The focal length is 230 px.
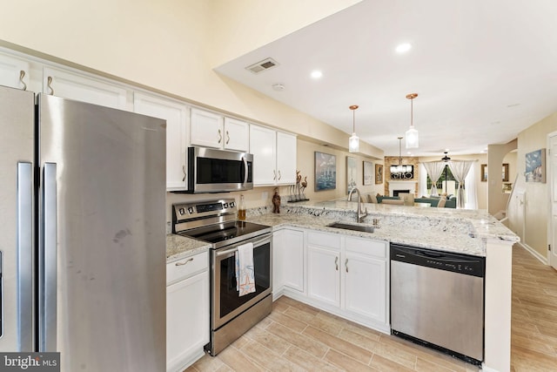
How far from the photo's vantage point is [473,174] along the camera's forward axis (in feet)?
29.9

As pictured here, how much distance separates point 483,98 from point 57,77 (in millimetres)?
4222

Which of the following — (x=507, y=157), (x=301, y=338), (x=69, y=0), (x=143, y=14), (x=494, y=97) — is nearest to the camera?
(x=69, y=0)

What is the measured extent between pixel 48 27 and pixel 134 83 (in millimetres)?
479

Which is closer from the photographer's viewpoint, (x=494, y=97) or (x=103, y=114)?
(x=103, y=114)

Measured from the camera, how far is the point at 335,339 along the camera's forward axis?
6.71 ft

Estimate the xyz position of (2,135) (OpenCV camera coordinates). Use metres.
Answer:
(-1.04, -0.19, 0.86)

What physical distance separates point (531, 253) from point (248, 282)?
5515 mm

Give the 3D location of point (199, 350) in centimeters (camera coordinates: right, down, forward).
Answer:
(-63, 132, 183)

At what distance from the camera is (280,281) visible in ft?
8.88

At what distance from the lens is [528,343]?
1.98 meters

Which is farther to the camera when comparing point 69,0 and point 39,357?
point 69,0

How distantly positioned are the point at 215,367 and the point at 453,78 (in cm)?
342

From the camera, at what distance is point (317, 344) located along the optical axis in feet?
6.50

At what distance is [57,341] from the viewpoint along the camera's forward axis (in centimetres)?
97

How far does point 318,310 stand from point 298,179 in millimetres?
1980

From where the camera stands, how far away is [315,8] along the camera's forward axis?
152 cm

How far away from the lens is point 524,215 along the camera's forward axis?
4.71 meters

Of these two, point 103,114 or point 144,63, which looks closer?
point 103,114

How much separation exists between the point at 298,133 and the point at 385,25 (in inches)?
80.8

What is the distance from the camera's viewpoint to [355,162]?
634cm

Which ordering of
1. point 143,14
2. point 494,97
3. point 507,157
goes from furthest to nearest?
1. point 507,157
2. point 494,97
3. point 143,14

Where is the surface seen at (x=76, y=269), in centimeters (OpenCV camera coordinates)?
(-90, 37, 102)
